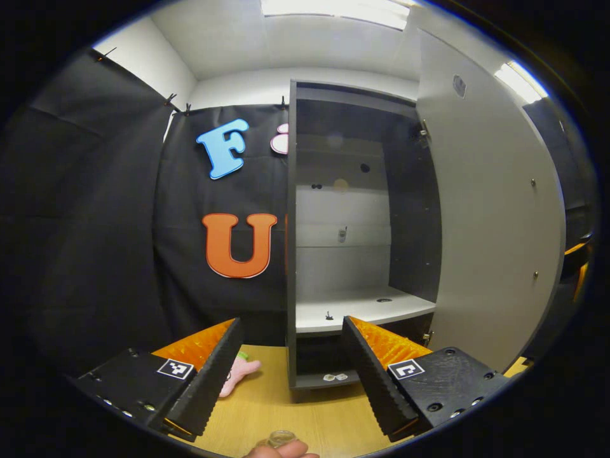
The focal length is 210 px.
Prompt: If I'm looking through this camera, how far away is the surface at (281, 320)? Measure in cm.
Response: 74.0 centimeters from the camera.

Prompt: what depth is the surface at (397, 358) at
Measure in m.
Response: Roughly 0.078 meters from the viewpoint.

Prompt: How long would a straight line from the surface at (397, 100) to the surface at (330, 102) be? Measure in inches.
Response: My estimate is 7.9 inches.

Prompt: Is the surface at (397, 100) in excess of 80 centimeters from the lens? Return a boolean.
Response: false

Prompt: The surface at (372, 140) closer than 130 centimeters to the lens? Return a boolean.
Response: true

